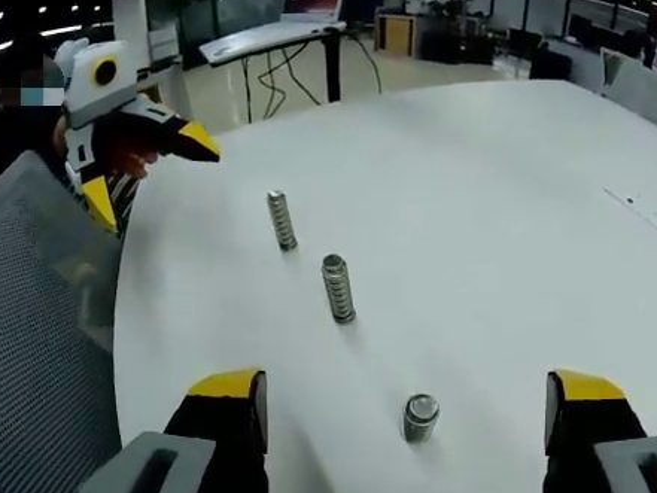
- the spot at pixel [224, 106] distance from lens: 288.4 cm.
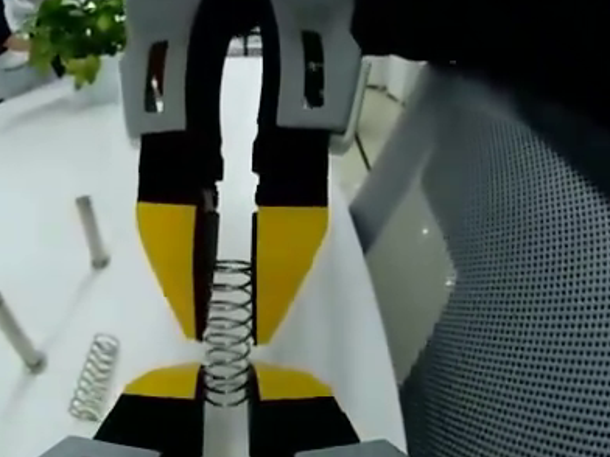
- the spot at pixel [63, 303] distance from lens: 17.6 cm.
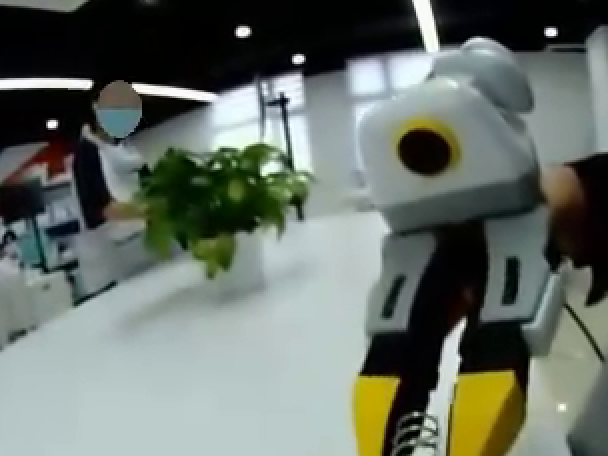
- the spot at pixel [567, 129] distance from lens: 426.1 cm.
